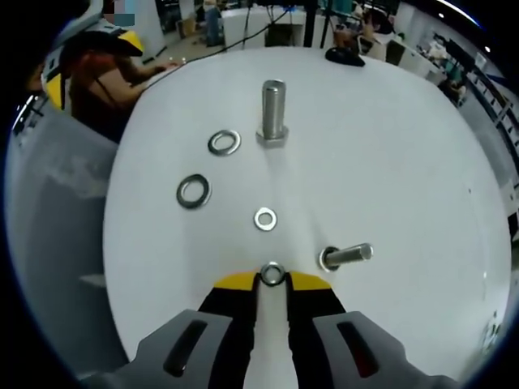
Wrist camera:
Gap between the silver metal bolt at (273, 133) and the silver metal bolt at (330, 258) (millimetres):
105
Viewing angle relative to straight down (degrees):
25
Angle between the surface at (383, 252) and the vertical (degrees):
90
